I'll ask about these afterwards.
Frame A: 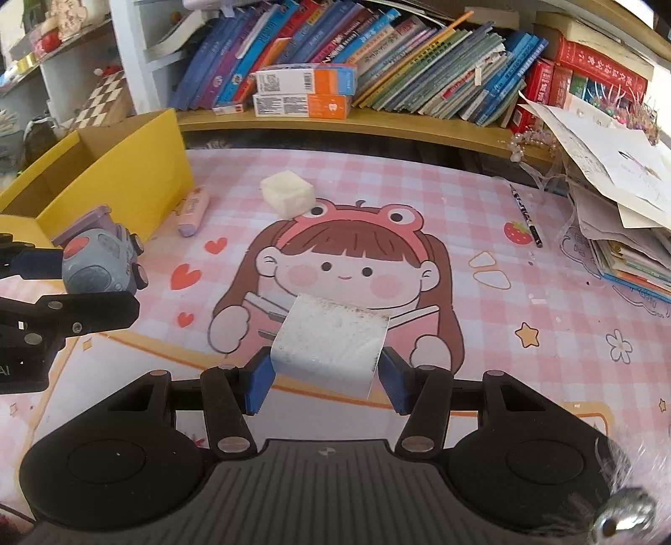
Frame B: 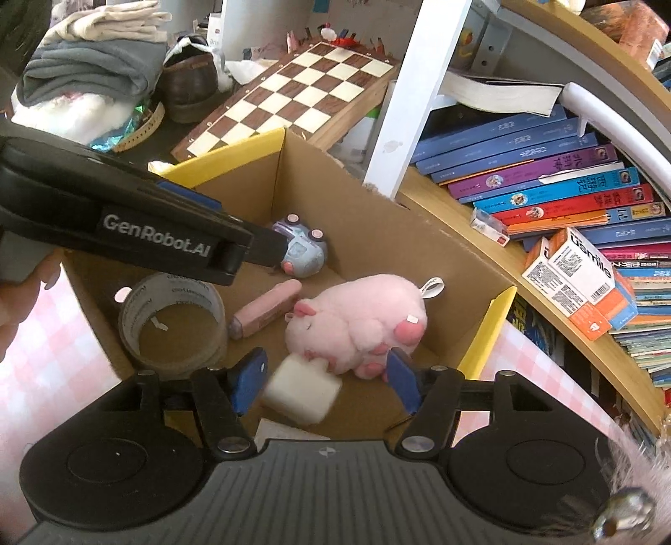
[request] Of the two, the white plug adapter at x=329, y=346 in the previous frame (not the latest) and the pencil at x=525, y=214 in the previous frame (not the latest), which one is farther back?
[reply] the pencil
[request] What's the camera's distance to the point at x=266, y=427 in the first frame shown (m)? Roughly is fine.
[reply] around 0.19 m
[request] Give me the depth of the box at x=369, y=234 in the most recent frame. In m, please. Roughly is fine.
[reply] around 0.26 m
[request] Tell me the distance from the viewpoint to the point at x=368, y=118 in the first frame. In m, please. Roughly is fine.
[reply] around 0.43 m
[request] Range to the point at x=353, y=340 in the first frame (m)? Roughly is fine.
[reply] around 0.13 m
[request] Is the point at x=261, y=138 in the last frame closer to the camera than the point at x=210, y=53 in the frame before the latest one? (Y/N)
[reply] Y
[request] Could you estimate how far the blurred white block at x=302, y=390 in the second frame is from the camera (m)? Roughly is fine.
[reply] around 0.19 m
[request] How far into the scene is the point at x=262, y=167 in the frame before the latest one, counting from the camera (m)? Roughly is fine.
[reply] around 0.41 m
